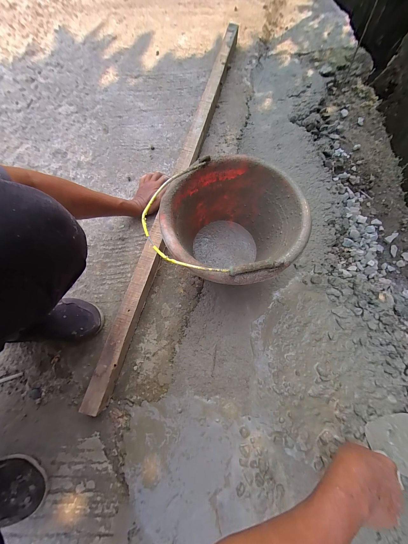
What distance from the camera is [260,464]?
42.5cm

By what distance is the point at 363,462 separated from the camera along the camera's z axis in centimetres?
30.0

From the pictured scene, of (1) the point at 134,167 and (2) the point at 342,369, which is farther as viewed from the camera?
(1) the point at 134,167

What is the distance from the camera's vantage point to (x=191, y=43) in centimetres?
86.0

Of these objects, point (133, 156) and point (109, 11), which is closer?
point (133, 156)

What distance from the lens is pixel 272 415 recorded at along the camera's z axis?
44.6 centimetres

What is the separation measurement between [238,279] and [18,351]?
0.598 meters

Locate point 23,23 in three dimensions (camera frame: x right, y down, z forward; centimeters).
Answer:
(-81.2, -111.5, 88.9)

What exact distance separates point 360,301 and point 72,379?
2.499 feet

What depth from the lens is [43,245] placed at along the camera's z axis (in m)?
0.191

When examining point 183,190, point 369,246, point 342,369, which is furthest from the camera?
point 369,246

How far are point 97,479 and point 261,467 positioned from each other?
35.8cm

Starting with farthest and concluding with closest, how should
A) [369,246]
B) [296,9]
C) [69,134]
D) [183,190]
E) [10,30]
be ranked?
[296,9] → [10,30] → [69,134] → [369,246] → [183,190]

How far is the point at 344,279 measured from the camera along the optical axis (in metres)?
0.546

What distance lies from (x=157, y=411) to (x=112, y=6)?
1.625m

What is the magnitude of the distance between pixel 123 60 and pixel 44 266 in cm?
105.5

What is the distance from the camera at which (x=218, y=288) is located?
54.0cm

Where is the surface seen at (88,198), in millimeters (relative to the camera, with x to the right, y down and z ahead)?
(-262, -167, 452)

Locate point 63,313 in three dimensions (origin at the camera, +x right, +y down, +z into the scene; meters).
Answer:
(-0.347, 0.102, 0.489)

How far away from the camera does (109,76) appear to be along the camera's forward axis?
78.9 cm

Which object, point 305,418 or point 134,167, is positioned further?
point 134,167

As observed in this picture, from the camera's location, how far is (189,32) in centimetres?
85.9

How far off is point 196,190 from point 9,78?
3.385 ft
